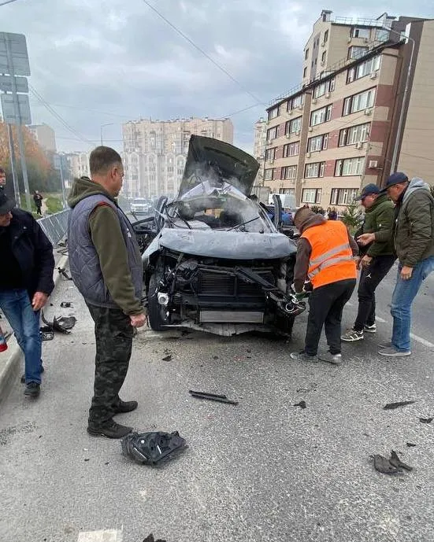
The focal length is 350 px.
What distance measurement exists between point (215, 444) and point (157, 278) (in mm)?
2107

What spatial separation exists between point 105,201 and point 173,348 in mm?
2350

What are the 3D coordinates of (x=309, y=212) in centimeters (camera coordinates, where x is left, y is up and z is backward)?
(-99, 63, -371)

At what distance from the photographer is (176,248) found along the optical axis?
12.6ft

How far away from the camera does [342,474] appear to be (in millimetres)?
2273

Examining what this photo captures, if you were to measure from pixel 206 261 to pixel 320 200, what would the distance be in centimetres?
3378

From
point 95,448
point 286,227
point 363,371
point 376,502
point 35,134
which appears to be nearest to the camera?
point 376,502

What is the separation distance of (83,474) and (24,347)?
132 cm

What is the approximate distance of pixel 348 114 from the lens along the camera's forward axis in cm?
3130

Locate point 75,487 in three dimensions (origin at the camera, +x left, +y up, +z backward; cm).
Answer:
(86, -131, -212)

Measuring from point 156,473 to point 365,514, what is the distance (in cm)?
126

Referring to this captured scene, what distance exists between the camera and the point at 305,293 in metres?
3.77

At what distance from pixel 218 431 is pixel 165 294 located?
5.58ft

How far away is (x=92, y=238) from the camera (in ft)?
7.34

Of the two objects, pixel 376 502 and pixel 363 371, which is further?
pixel 363 371

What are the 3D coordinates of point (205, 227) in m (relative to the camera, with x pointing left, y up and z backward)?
(0.16, 0.62, -5.04)

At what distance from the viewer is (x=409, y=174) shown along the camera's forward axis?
27266 millimetres

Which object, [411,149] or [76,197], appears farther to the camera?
[411,149]

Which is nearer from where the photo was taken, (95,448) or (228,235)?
(95,448)

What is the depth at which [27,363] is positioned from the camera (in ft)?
9.98

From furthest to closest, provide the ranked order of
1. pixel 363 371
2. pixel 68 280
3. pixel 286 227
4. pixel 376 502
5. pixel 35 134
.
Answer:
pixel 35 134 → pixel 68 280 → pixel 286 227 → pixel 363 371 → pixel 376 502

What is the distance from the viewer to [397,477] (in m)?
2.28

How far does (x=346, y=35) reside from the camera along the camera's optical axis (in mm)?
40625
